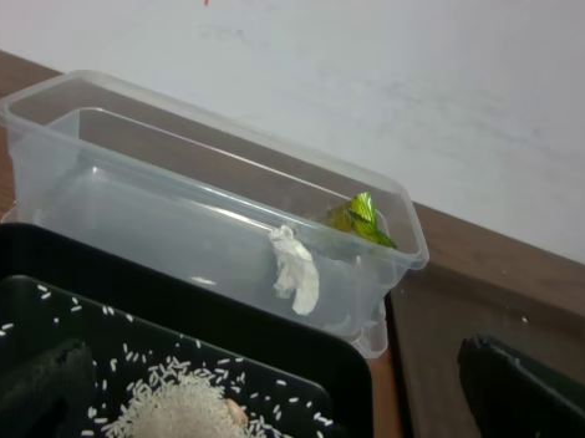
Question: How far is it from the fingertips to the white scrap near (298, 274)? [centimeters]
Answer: 20.3 cm

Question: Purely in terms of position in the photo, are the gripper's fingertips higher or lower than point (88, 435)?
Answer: higher

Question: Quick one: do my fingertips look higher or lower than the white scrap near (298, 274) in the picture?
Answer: lower

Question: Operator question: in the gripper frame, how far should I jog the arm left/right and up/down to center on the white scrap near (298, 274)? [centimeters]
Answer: 1.7 cm to the right, then 9.7 cm down

